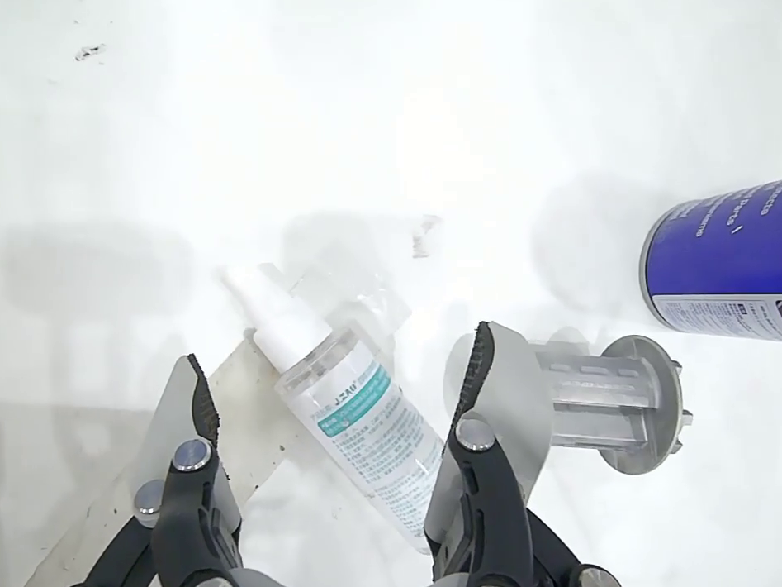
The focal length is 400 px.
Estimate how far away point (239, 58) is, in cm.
16.1
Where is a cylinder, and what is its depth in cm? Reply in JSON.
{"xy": [718, 281], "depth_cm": 14.9}
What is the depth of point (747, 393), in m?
0.203
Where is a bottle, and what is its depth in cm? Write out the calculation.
Position in the image: (334, 384)
Endpoints: (307, 428), (380, 365)
Span in the image = √((380 − 307)² + (428 − 365)²) = 96 px
Real span ≈ 3.7 cm
Depth = focal length × real span ÷ span in the image = 400 × 3.7 ÷ 96 = 15.4 cm
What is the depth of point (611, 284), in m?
0.188
